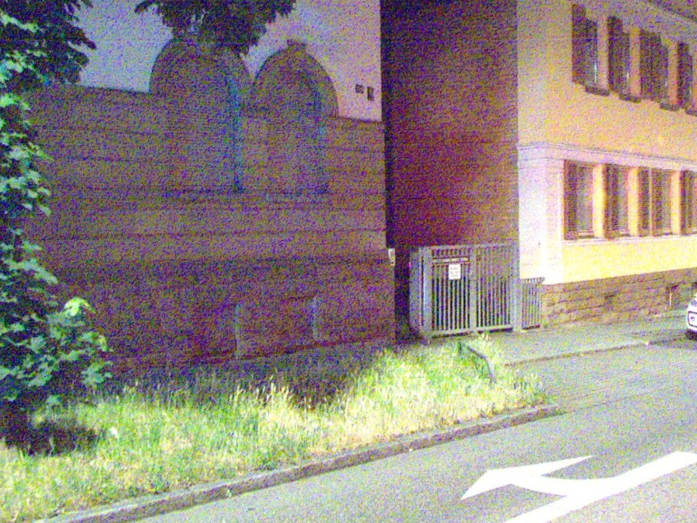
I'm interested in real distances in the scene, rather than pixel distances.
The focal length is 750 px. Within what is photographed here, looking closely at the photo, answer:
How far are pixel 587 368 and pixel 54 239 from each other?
709cm

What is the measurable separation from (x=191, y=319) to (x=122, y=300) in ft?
3.26

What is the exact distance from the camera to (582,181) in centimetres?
1687

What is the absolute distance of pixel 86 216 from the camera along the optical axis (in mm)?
8007

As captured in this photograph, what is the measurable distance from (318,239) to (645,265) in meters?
10.5

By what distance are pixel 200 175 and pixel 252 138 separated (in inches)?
35.1

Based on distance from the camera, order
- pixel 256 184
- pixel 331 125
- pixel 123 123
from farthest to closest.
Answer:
pixel 331 125 > pixel 256 184 > pixel 123 123

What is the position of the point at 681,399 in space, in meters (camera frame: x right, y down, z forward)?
(3.57, 1.43, 8.59)

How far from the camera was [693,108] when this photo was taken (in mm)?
20012

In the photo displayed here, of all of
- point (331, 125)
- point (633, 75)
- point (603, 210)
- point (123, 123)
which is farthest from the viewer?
point (633, 75)

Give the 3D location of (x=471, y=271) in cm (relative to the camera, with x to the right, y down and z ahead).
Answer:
(209, 17, 1337)

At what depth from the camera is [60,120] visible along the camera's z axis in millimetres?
7772

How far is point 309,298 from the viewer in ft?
34.6

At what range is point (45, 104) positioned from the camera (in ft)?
25.1

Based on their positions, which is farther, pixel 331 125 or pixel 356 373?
pixel 331 125

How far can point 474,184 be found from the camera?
1627cm

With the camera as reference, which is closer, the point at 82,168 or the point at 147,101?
the point at 82,168

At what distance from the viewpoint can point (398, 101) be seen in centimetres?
1754

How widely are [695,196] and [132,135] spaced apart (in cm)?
1606

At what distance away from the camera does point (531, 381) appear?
8.23 m

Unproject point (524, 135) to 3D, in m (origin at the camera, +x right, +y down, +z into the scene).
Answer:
(3.46, -2.43, 15.44)

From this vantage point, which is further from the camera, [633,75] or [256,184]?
[633,75]

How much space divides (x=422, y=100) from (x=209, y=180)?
8.75 metres
